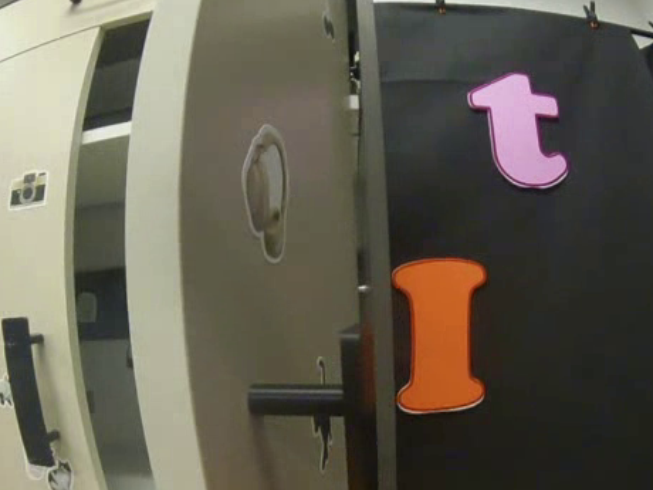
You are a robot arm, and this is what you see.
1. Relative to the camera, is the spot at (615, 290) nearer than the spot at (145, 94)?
Nope
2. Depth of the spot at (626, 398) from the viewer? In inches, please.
Approx. 14.8 inches
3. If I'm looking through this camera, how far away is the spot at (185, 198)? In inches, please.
Approx. 3.1 inches
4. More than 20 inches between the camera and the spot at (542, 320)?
Nope
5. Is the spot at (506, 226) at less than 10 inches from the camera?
Nope
